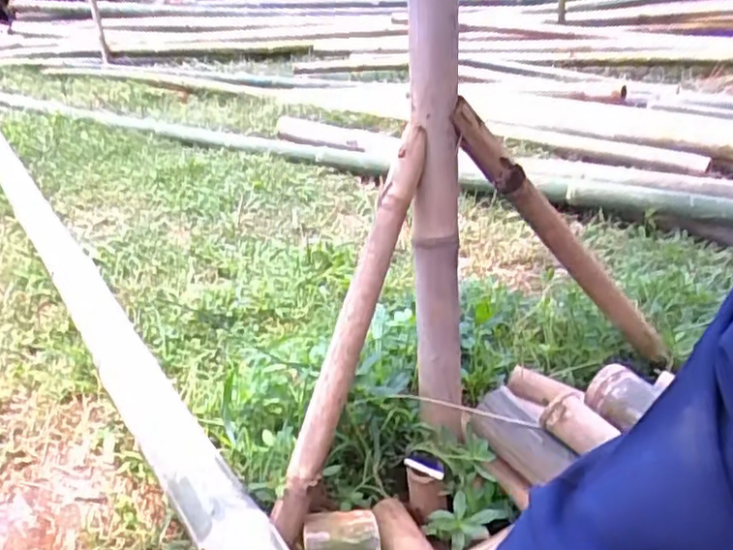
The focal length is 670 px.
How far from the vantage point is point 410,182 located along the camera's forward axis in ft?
2.53

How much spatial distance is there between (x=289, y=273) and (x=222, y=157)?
2.919 feet

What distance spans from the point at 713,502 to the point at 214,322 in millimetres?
961

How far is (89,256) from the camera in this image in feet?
4.60

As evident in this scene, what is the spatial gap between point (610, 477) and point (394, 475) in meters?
0.62

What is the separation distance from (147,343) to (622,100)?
1.81 m

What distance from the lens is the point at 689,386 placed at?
0.29 metres

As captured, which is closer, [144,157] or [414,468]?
[414,468]

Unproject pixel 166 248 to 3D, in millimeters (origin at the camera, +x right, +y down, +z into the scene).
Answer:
(-450, -60, 1500)

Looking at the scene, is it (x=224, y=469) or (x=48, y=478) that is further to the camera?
(x=48, y=478)

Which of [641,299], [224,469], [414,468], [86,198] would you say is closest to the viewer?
[224,469]

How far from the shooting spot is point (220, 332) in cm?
113.4

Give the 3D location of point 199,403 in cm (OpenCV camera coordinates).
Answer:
(-23.7, 18.3, 95.3)

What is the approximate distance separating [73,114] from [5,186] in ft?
2.57

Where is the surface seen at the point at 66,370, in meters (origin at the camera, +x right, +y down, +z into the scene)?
(-0.479, 0.152, 1.064)

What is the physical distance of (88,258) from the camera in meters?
1.39

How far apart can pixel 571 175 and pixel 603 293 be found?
67.7cm

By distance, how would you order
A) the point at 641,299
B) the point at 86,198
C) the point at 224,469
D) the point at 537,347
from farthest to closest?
1. the point at 86,198
2. the point at 641,299
3. the point at 537,347
4. the point at 224,469

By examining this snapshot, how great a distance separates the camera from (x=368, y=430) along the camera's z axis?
885mm

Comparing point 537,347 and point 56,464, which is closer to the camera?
point 56,464

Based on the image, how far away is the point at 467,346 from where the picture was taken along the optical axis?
3.454 ft

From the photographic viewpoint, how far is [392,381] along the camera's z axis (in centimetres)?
89.5

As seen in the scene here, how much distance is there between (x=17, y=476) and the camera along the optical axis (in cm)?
90.7
